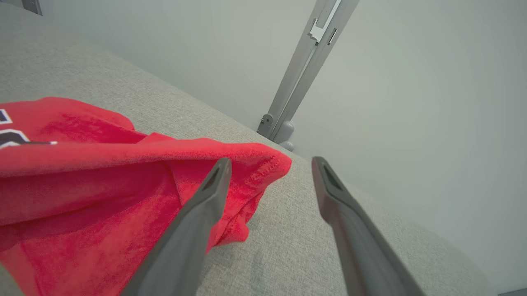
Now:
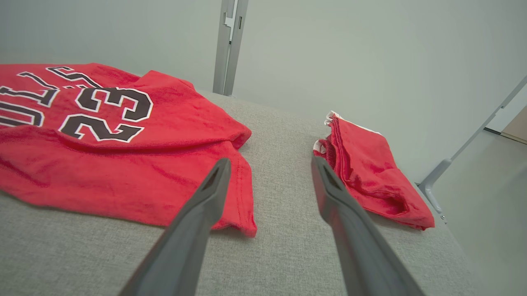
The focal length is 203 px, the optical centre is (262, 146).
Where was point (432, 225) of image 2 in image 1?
out of view
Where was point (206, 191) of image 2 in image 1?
on the gripper
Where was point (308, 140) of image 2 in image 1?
out of view
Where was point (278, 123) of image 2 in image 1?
hidden
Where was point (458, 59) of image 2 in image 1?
out of view
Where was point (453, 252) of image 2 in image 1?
out of view
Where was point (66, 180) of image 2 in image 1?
out of view
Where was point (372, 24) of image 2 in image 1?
out of view
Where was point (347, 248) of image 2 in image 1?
on the gripper
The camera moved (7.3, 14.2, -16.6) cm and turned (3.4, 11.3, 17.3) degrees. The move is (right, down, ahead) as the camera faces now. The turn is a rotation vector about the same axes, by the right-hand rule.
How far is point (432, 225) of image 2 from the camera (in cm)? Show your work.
In image 1: out of view, so can't triangulate
Estimated depth ≈ 25.0 cm
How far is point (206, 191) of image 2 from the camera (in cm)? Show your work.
In image 1: it moves with the camera, so can't triangulate
Estimated depth ≈ 8.5 cm
